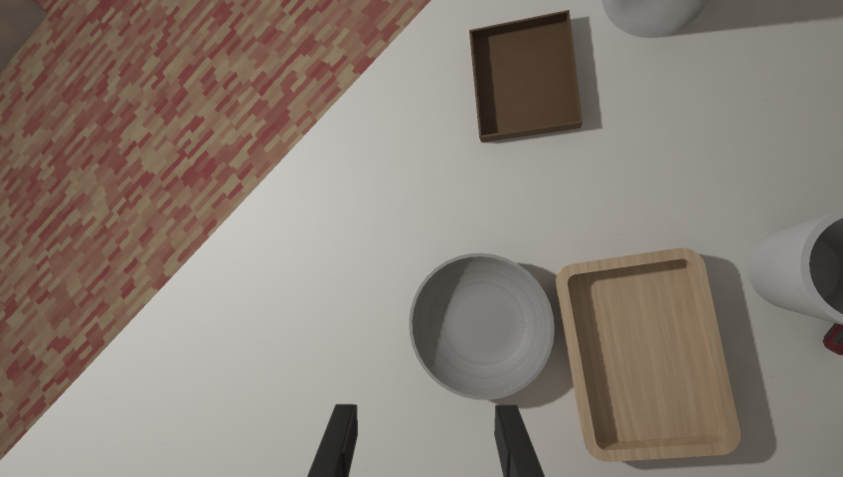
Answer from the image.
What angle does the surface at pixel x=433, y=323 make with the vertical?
53°.

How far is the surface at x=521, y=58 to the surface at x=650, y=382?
31.0cm.

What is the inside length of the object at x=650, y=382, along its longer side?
14.3cm.

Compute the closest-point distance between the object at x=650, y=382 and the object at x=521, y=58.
12.1cm.

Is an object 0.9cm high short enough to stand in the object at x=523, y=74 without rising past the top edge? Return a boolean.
True

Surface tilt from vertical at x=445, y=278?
42°.

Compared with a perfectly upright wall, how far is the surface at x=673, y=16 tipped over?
0°.

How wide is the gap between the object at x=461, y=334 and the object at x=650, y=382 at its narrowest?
0.7cm.

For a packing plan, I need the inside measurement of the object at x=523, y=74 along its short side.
8.7cm.

